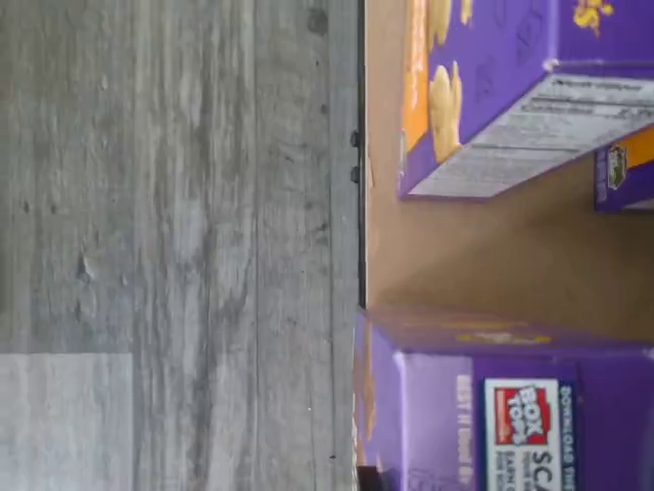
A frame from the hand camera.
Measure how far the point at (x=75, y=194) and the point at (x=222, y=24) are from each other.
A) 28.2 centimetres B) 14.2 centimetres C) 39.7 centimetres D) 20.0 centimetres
B

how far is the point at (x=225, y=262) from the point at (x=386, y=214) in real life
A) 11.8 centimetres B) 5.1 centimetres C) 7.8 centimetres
A

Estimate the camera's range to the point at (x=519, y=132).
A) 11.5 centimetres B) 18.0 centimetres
B

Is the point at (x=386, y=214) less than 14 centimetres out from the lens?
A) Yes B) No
B

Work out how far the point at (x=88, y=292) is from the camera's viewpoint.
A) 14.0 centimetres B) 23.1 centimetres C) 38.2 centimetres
C

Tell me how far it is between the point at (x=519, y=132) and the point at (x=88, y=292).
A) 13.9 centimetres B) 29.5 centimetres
B

